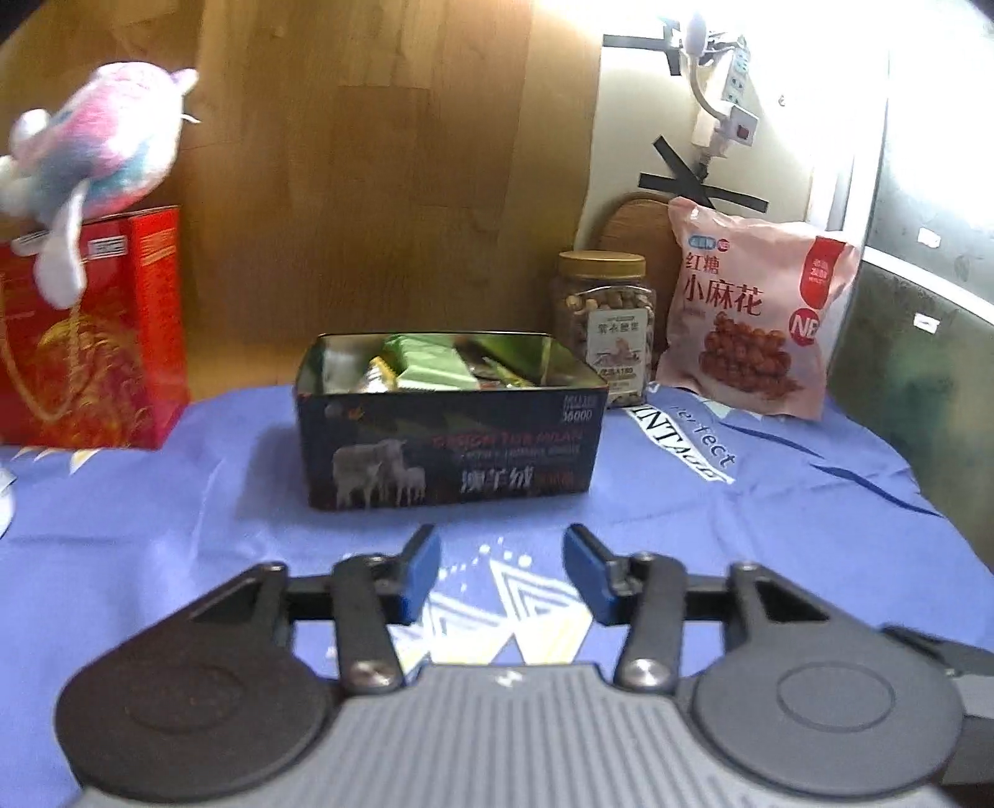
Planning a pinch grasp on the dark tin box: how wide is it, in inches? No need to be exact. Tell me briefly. Looks like 8 in.
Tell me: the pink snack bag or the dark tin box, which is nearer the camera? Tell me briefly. Going with the dark tin box.
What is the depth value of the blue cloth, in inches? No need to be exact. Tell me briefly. Looks like 12 in.
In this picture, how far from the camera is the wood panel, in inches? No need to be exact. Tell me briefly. Roughly 14 in.
